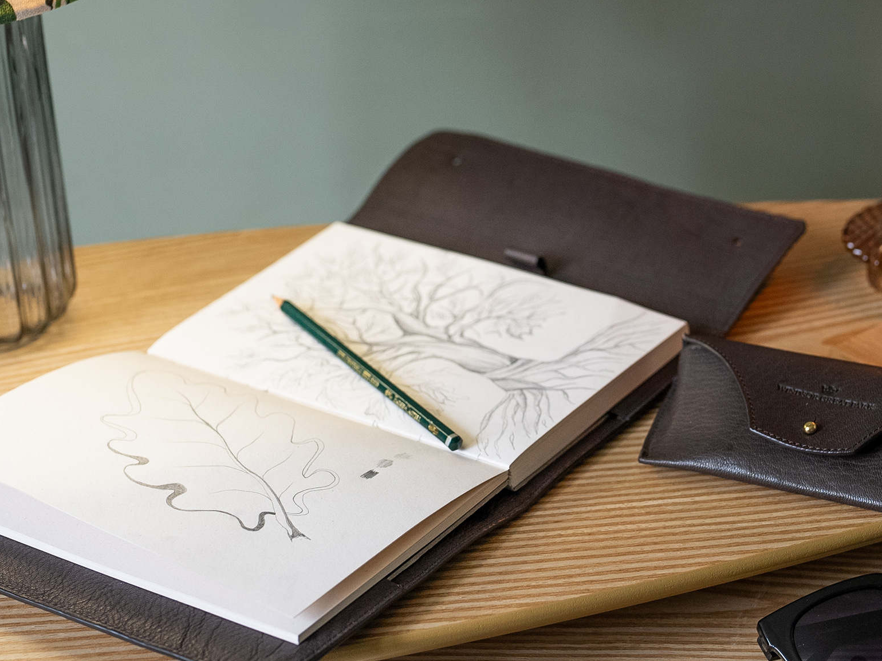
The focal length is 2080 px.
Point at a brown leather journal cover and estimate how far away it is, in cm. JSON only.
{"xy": [456, 220], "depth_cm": 111.8}
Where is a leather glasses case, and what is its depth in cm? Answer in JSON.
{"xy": [842, 432], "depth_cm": 91.2}
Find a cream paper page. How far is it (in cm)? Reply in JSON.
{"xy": [209, 471], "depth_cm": 91.0}
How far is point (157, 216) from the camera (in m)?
1.392
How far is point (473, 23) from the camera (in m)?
1.324
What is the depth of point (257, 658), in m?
0.830
